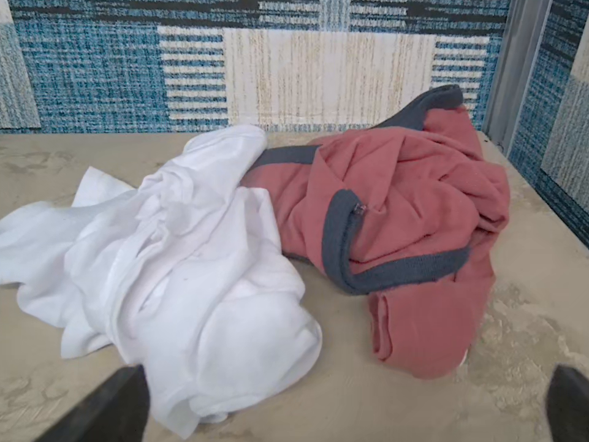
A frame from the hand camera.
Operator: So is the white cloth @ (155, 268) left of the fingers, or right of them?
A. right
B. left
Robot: B.
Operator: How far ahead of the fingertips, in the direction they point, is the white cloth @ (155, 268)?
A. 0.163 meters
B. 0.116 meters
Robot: B.
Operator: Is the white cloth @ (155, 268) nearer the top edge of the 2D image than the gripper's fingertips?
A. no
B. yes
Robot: B.
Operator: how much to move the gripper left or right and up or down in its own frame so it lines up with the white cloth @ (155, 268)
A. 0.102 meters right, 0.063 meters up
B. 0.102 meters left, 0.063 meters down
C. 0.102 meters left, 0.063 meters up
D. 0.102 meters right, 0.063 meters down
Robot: B.
